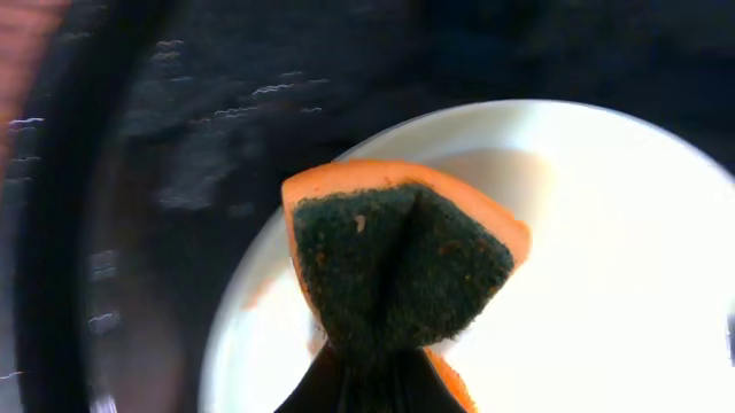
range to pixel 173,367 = 0.127 meters
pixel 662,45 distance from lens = 0.129 meters
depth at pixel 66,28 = 0.117 meters
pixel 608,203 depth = 0.133 meters
